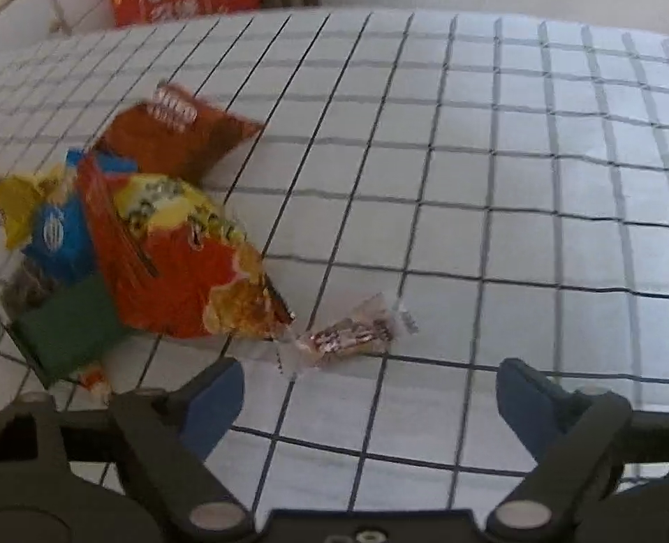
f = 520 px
Operator: farther from camera: the orange-red bag at (174, 252) or the tablecloth at (593, 189)?
Robot: the tablecloth
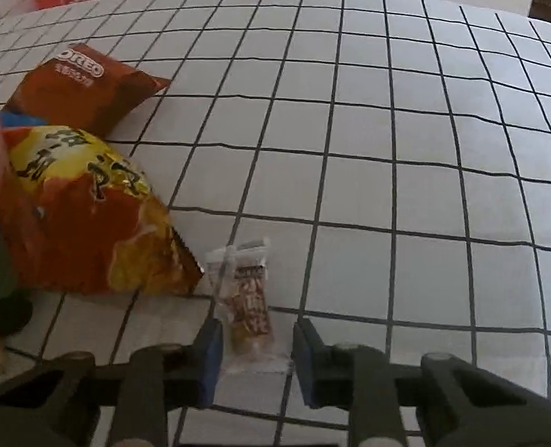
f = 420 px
Operator: farther from camera: the chip bag at (76, 218) or the point at (476, 69)?
Robot: the point at (476, 69)
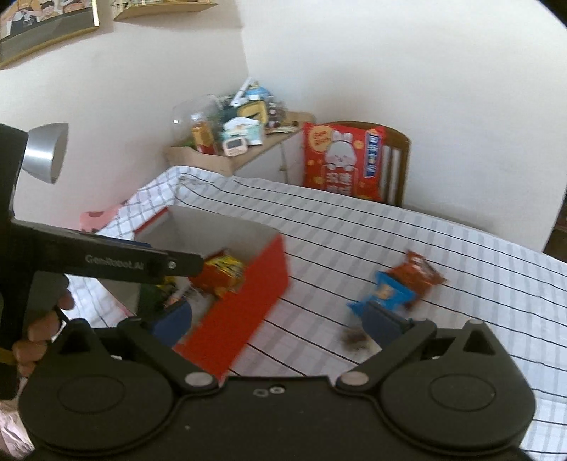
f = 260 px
Operator: farther from camera: the blue snack pack at (386, 294) or the point at (137, 236)?
Robot: the point at (137, 236)
